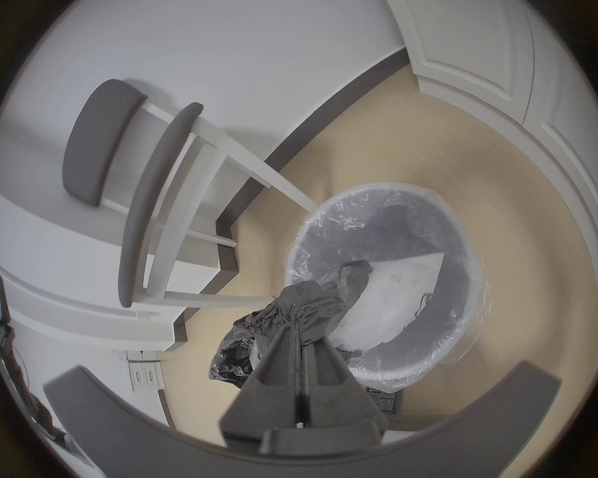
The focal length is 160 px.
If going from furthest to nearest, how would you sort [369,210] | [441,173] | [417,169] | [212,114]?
[212,114]
[417,169]
[441,173]
[369,210]

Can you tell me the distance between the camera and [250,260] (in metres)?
0.666

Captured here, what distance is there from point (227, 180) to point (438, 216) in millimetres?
715

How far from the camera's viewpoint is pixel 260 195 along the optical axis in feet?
2.460

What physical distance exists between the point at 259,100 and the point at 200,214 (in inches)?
21.91

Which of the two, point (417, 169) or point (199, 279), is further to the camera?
point (199, 279)

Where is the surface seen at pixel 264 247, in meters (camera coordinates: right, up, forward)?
(-0.136, -0.033, 0.626)

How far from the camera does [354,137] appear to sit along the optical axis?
1.686ft

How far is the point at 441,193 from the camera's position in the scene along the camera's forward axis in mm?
312

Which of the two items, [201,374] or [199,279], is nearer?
[199,279]

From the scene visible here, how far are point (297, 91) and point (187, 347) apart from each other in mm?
1632

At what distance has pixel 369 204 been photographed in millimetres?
191

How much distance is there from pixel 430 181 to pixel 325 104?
50.9 cm

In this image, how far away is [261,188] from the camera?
0.735 meters

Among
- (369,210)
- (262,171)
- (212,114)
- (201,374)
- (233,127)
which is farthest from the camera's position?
(201,374)

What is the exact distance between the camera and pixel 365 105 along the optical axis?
51.9 centimetres

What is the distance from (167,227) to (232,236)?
23.80 inches

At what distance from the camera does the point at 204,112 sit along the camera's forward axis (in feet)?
1.328

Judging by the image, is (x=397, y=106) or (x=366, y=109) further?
(x=366, y=109)

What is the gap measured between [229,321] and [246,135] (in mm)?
795

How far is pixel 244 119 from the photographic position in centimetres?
48.3

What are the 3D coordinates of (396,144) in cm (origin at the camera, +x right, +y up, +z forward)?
(30.5, 29.8, 41.1)

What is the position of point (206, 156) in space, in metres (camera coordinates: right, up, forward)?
(-0.139, 0.123, 0.203)
